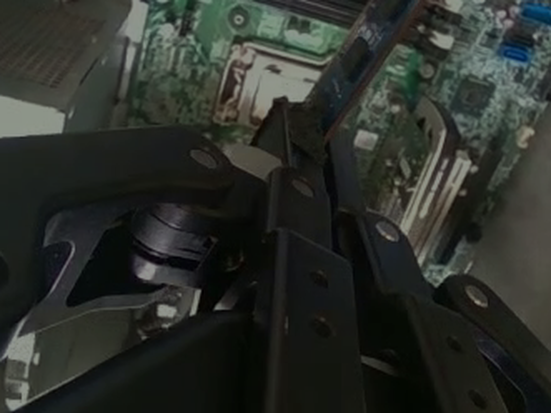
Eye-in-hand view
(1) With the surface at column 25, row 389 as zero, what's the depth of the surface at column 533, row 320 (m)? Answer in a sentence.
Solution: It's 0.066 metres farther away.
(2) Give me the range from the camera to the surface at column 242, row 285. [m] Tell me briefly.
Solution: Approximately 0.100 metres.
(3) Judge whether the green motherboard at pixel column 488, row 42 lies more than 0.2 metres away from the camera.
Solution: Yes
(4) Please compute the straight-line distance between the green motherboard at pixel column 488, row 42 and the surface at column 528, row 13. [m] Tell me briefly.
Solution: 0.026 metres or so.
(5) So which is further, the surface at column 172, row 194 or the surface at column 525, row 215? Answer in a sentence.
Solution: The surface at column 525, row 215 is farther.
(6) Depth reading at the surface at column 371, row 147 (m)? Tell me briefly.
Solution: 0.409 metres.
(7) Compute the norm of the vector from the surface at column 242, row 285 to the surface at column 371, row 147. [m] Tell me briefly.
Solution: Estimated: 0.319 metres.
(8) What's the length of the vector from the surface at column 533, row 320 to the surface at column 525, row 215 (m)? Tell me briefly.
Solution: Around 0.066 metres.
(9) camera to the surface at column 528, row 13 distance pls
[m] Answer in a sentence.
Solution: Its depth is about 0.362 metres.
